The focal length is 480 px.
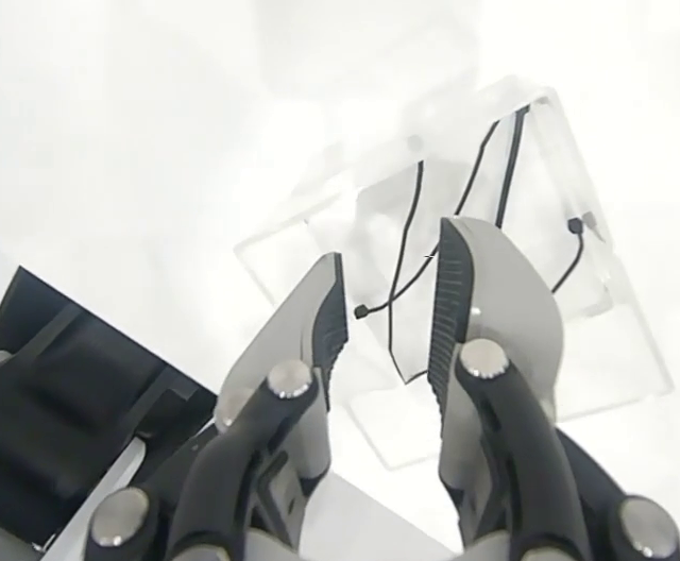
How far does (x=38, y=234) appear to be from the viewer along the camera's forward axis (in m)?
0.21

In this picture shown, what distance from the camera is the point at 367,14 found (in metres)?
0.14

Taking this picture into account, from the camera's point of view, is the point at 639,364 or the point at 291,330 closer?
the point at 291,330

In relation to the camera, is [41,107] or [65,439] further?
[65,439]

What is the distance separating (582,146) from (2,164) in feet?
0.70

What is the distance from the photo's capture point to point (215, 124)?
0.547 feet

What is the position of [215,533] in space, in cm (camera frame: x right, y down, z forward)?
(-1.6, 3.3, 6.7)

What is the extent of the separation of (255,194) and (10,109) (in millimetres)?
96

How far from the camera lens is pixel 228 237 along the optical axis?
188mm

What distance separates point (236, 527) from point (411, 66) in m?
0.13

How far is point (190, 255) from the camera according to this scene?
0.20 m

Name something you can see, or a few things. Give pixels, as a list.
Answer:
- clear shallow tray (618,353)

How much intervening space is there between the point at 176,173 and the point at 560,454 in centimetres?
15.8

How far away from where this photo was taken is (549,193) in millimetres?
150

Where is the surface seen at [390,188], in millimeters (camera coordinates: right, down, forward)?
(18, -33, 163)

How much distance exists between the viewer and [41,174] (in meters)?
0.19

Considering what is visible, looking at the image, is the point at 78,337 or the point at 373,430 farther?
the point at 78,337

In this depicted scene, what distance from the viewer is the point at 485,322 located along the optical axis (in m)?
0.09
